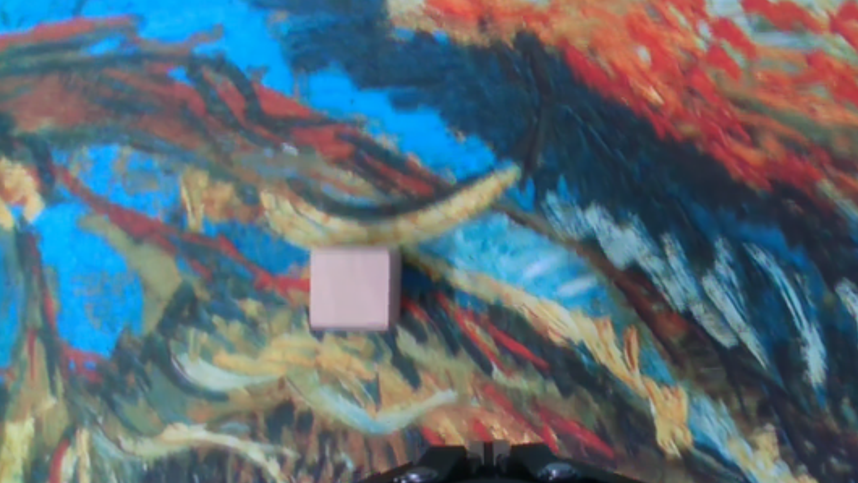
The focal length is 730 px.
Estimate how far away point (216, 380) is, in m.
0.30
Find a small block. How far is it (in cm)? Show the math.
Pixel: (355, 273)
Endpoints: (354, 248), (354, 329)
Apparent size = 329 - 248 = 81 px
Real size ≈ 3.1 cm
Distance = focal length × real size / apparent size = 730 × 3.1 / 81 = 27.9 cm
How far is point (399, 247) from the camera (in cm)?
29.9
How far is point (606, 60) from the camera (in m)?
0.29
